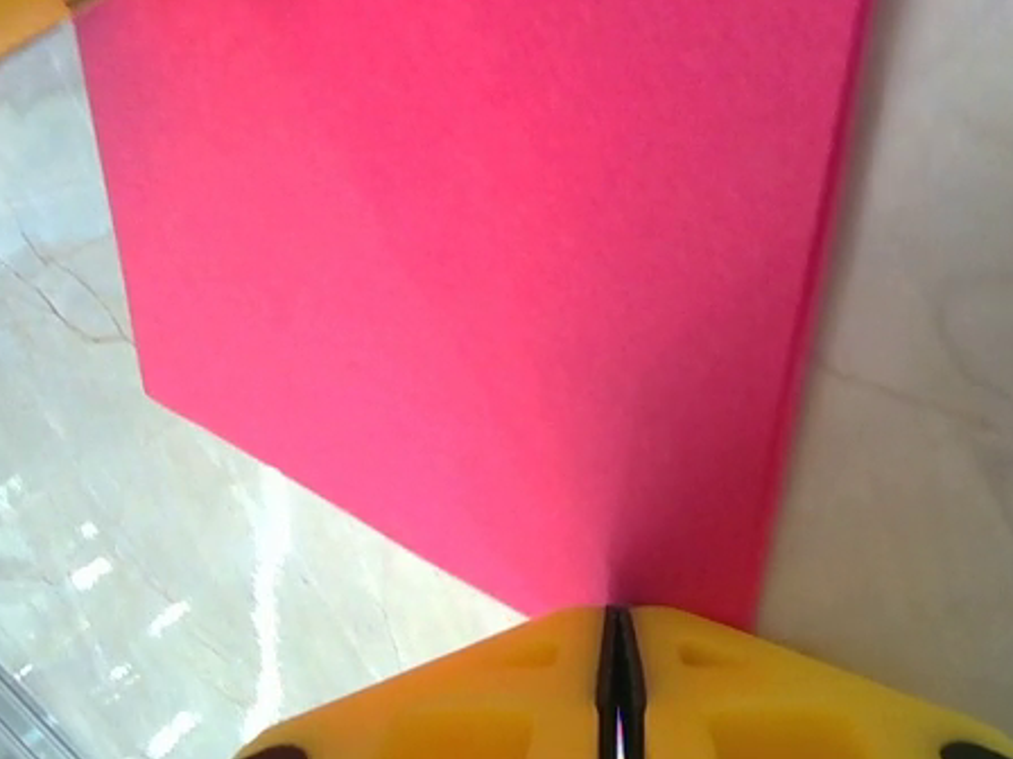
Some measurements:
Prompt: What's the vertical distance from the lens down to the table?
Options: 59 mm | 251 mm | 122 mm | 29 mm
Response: 59 mm

